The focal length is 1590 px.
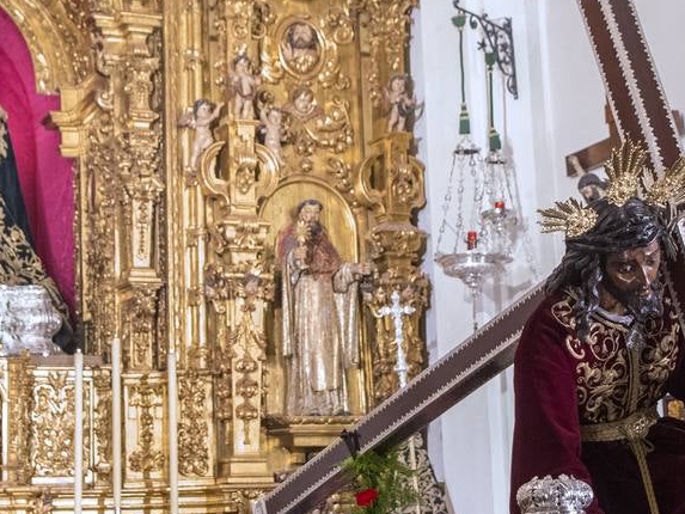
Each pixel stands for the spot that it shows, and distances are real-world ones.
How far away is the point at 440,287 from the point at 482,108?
134 centimetres

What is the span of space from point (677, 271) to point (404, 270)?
777cm

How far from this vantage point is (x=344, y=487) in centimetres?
613

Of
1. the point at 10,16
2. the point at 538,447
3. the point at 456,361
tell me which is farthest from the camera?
the point at 10,16

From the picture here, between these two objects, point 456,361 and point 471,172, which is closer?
point 456,361

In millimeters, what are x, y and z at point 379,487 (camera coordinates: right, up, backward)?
(132, -830, -5746)

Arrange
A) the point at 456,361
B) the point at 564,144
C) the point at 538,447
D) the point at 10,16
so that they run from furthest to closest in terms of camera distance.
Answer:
the point at 10,16 → the point at 564,144 → the point at 456,361 → the point at 538,447

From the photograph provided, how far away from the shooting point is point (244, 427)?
470 inches

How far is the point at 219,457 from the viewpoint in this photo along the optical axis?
11980 mm

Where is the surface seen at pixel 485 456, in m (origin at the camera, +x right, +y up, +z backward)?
(0.98, -1.36, -10.95)

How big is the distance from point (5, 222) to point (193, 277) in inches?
72.2

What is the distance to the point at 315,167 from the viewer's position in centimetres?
1275

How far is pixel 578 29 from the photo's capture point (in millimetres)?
10658

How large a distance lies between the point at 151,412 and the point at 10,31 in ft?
12.0

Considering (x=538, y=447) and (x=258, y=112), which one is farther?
(x=258, y=112)

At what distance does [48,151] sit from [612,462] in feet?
30.7

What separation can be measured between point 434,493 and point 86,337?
706 centimetres

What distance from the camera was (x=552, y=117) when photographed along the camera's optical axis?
429 inches

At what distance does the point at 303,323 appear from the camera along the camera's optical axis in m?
12.3

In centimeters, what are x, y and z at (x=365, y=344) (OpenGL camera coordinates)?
(18, -69, -1252)

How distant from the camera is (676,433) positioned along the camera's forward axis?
4788 mm

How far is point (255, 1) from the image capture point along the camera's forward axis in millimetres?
12591

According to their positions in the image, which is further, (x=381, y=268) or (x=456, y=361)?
(x=381, y=268)
